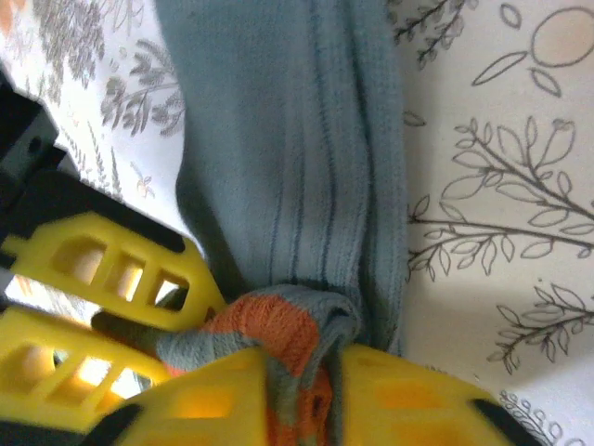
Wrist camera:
In this picture, how far from the camera is the spot at pixel (363,163)? Answer in a sentence. -> From the viewpoint of this photo, the spot at pixel (363,163) is 78 millimetres away.
In this picture, how far from the camera is the spot at pixel (415,199)? Answer in a sentence. -> From the viewpoint of this photo, the spot at pixel (415,199) is 82 millimetres away.
In this picture, how far from the camera is the spot at pixel (439,125)? Answer in a sentence. -> From the viewpoint of this photo, the spot at pixel (439,125) is 74 millimetres away.
In this picture, how far from the camera is the spot at pixel (273,419)? Answer in a sentence. -> From the viewpoint of this photo, the spot at pixel (273,419) is 74 millimetres away.
In this picture, how far from the camera is the spot at pixel (504,108)? Answer in a sentence. -> From the viewpoint of this photo, the spot at pixel (504,108) is 66 millimetres away.
